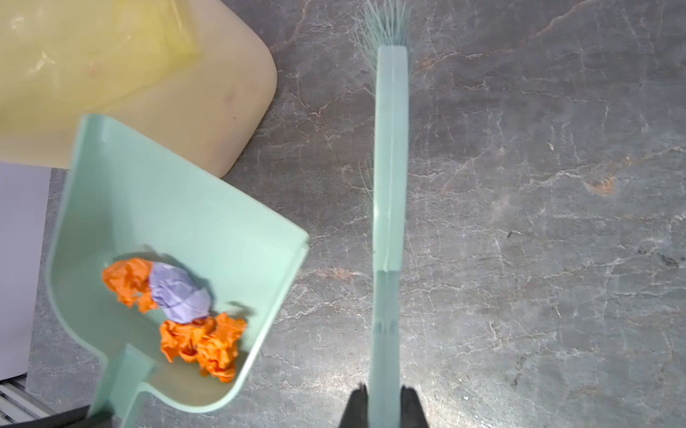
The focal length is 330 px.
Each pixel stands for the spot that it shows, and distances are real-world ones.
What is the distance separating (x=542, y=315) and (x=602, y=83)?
0.179 m

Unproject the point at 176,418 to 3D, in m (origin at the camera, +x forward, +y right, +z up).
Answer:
(0.437, -0.208, -0.245)

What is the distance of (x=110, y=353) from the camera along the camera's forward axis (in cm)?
21.8

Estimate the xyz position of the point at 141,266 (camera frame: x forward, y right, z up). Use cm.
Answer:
(22.4, -12.7, -3.2)

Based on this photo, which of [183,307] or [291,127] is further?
[291,127]

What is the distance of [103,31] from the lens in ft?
0.776

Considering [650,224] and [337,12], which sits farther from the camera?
[337,12]

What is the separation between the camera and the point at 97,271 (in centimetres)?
24.2

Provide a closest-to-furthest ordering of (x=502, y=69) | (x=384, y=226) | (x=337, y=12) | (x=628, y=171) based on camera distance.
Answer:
(x=384, y=226) → (x=628, y=171) → (x=502, y=69) → (x=337, y=12)

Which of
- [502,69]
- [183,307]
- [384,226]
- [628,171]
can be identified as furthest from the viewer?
[502,69]

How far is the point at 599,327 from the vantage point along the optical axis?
0.741 feet

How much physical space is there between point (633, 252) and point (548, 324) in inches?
3.16

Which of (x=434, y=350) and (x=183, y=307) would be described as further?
(x=434, y=350)

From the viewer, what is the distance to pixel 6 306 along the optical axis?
0.639 metres

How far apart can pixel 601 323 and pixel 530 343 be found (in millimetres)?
54

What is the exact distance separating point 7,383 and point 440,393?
2.575ft

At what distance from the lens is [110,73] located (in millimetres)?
254

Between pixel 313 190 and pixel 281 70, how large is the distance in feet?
0.463

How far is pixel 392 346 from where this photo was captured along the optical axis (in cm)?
9.0

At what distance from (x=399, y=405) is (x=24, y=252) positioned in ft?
2.634

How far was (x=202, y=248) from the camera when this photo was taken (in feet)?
0.689

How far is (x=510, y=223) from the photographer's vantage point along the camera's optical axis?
26.2 centimetres

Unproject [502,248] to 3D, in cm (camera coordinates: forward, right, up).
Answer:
(26.3, 13.7, -2.8)
